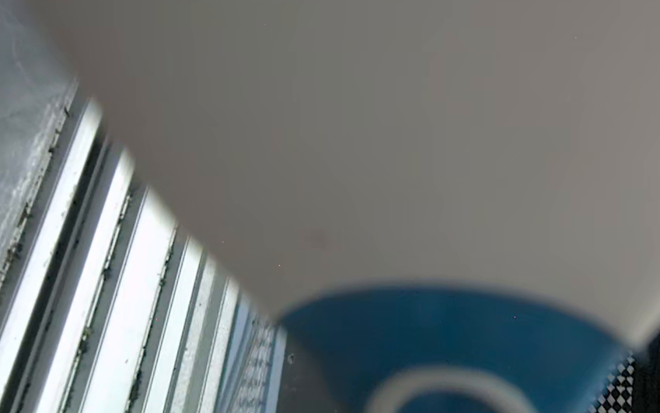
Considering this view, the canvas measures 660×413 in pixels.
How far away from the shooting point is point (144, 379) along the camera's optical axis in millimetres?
317

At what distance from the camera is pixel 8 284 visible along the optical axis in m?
0.279

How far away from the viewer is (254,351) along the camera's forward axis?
35.6 centimetres

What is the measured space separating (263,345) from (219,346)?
2.9cm

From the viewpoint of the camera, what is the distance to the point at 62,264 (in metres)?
0.294

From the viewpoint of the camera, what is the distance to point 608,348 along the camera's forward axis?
0.050 m

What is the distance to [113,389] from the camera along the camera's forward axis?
12.03 inches

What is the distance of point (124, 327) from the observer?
31.2 cm

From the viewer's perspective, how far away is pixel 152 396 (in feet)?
1.038

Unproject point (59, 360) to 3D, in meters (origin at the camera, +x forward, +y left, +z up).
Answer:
(0.292, 0.115, -0.063)

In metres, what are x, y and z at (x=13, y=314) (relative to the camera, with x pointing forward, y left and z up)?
(0.280, 0.129, -0.040)

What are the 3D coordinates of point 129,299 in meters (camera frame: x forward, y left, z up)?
(0.314, 0.095, -0.042)

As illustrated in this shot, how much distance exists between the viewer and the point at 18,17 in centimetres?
28.5
